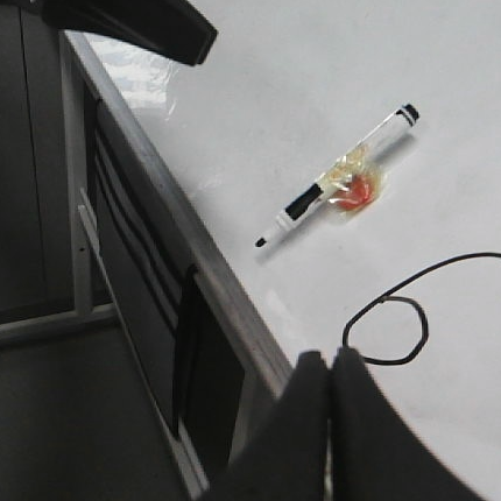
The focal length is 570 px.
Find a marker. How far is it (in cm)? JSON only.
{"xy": [399, 121], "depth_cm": 40.2}
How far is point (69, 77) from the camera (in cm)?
99.8
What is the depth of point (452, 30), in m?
0.431
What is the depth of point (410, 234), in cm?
35.8
